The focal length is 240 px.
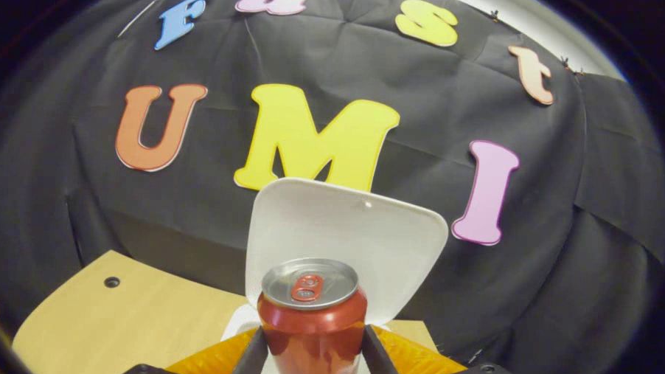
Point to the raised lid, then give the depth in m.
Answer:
(344, 236), 0.211 m

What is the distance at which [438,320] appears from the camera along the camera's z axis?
588mm

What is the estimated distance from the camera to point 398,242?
0.212 metres

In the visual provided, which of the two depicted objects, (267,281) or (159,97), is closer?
(267,281)

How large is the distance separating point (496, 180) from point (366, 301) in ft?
1.867

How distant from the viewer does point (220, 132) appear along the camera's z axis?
52.1 centimetres

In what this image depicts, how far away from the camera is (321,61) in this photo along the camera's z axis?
50.1cm

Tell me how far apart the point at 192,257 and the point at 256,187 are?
0.996ft

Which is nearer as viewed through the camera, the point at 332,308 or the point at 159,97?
the point at 332,308

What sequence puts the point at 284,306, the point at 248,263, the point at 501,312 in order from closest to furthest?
1. the point at 284,306
2. the point at 248,263
3. the point at 501,312

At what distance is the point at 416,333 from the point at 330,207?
65.2 cm

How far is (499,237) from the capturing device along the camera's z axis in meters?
0.501

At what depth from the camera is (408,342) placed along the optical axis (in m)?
0.099

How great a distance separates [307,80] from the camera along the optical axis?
0.506 m

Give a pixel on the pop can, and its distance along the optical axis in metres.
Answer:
(312, 328), 0.090 metres

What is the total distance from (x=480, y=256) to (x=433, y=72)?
56.6 centimetres

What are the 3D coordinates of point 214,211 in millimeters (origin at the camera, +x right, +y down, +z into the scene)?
(-295, 61, 541)

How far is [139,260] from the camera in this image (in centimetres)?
55.8

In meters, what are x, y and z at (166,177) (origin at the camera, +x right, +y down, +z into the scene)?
(-0.434, -0.050, 0.518)
